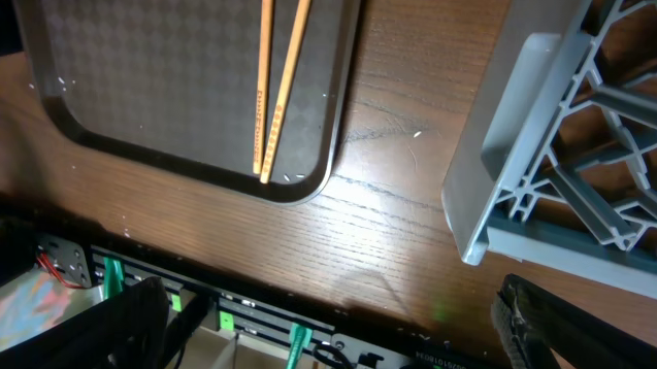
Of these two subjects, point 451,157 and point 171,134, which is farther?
point 171,134

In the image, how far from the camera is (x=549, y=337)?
0.075m

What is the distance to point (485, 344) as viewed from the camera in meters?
0.308

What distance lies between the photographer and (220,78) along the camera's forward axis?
273 mm

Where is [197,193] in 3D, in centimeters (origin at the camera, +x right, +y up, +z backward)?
(-13.0, -0.9, -33.1)

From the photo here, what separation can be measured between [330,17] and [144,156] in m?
0.223

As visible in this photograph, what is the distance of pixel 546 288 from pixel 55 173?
1.682 feet

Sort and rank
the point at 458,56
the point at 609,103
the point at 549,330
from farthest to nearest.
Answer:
the point at 458,56 → the point at 609,103 → the point at 549,330

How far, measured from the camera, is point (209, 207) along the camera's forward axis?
33.4 cm

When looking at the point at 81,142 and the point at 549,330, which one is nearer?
the point at 549,330

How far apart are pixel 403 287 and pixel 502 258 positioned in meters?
0.088

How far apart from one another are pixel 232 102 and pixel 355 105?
0.104m

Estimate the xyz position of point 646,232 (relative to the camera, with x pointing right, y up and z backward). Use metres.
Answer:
(0.217, -0.033, -0.228)

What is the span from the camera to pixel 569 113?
20.3 cm

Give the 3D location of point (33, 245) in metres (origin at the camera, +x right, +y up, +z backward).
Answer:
(-0.354, -0.074, -0.395)

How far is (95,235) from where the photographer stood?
400mm

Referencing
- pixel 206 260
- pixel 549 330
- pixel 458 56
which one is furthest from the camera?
pixel 206 260

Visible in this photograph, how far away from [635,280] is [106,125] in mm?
451

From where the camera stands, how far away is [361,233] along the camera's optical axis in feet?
0.975

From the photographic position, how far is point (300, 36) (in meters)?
0.240

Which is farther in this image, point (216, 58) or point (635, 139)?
point (216, 58)

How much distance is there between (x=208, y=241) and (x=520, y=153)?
0.306 m

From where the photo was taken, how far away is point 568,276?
0.860 feet
